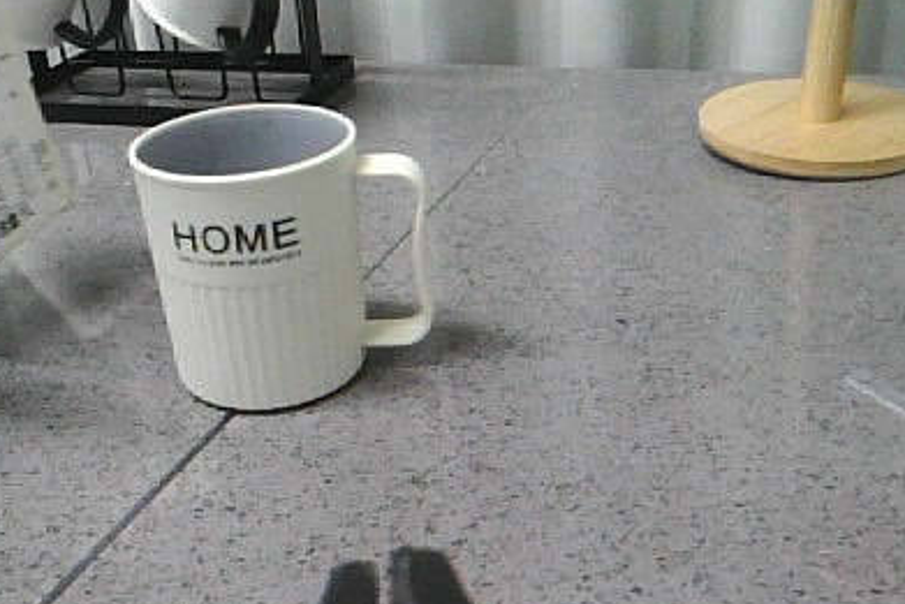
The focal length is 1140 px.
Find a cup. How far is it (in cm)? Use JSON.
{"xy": [246, 188], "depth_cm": 38.3}
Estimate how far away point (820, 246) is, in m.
0.520
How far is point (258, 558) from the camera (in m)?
0.361
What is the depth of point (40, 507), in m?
0.394
